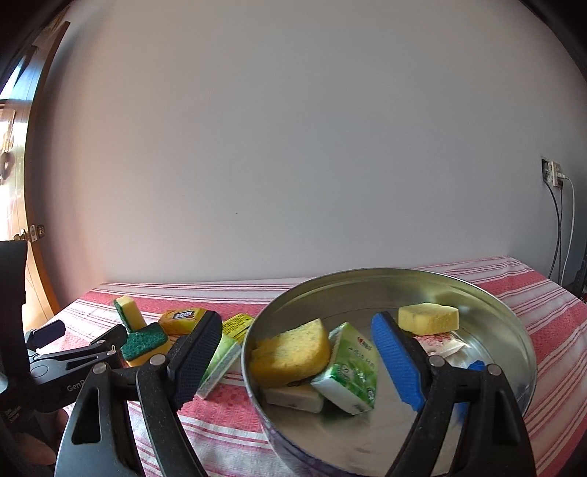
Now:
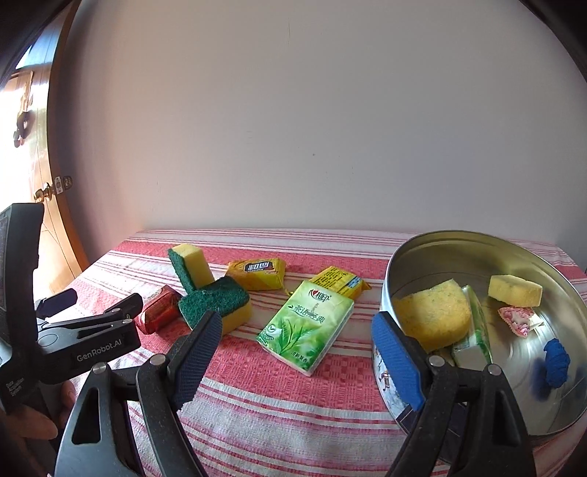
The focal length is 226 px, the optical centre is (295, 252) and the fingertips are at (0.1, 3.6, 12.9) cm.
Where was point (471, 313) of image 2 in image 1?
[327, 348]
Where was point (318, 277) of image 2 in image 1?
[226, 323]
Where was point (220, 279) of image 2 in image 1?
[150, 325]
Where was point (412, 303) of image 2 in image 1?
[277, 341]
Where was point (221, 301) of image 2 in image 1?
[147, 340]
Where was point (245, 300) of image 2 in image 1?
[164, 340]
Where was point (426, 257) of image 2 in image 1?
[322, 298]
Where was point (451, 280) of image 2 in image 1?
[317, 320]
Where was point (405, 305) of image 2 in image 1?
[271, 343]
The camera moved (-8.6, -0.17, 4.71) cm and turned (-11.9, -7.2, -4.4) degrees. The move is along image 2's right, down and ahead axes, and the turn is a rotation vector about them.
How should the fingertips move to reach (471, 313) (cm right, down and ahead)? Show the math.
Match in image 1: (327, 348)
Lens distortion: too large to triangulate
Depth ≈ 11.8 cm
Right of the camera ≈ 12.3 cm
Down from the camera ≈ 4.3 cm
From the fingertips = (right, down, depth) - fingertips = (12.3, 4.3, 11.8) - (0.1, 3.6, 12.9) = (12.2, 0.7, -1.1) cm
Between the fingers? no
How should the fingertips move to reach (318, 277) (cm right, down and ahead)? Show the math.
Match in image 1: (226, 323)
Lens distortion: too large to triangulate
Depth ≈ 25.2 cm
Right of the camera = (x - centre x) * depth / focal length = (318 - 295) * 25.2 / 226 = 2.6 cm
Down from the camera = (y - centre y) * depth / focal length = (277 - 252) * 25.2 / 226 = 2.8 cm
From the fingertips = (right, down, depth) - fingertips = (2.6, 2.8, 25.2) - (0.1, 3.6, 12.9) = (2.5, -0.8, 12.3) cm
Between the fingers? no
